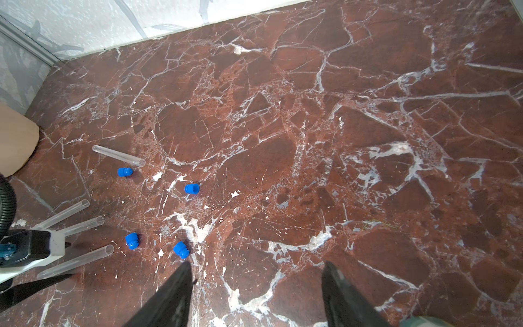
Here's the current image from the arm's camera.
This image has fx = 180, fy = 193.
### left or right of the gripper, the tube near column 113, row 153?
left

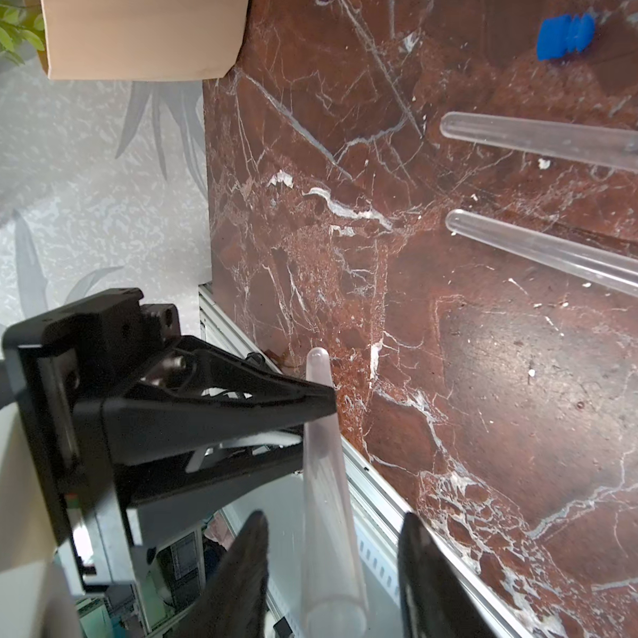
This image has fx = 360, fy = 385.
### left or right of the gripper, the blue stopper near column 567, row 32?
right

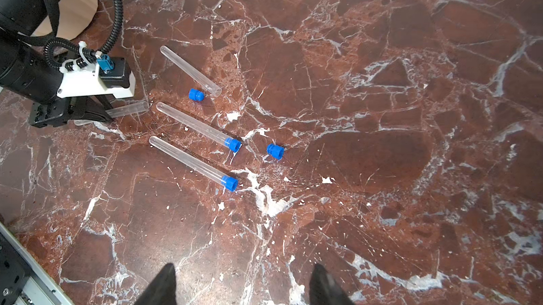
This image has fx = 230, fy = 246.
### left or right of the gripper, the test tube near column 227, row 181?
left

